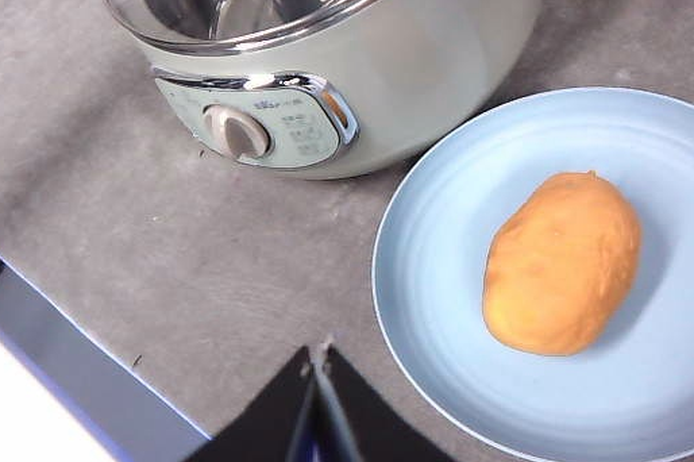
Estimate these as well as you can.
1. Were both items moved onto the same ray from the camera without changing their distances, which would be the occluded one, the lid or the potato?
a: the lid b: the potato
a: the lid
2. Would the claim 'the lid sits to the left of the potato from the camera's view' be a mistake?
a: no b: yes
a: no
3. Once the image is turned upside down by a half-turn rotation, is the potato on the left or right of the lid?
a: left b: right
a: left
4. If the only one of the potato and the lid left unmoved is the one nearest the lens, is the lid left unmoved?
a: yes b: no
b: no
